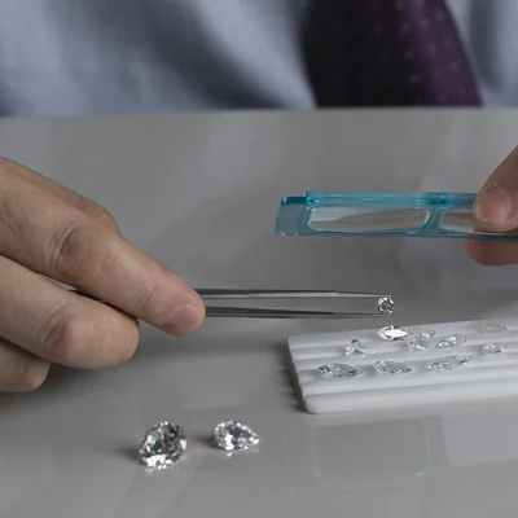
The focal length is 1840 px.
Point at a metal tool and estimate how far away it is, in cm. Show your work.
Location: (284, 294)
Opposite edges: (71, 289), (393, 307)
Apparent size = √((393 − 71)² + (307 − 289)²) = 323 px
Actual size ≈ 10.5 cm
Depth = focal length × actual size ÷ apparent size = 1840 × 10.5 ÷ 323 = 59.8 cm
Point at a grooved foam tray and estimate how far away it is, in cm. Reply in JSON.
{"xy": [424, 377], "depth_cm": 56.4}
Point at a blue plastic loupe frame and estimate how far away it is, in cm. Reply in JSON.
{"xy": [409, 216], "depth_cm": 61.7}
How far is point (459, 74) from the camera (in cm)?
89.8
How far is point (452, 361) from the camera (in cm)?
57.3
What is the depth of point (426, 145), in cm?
79.0
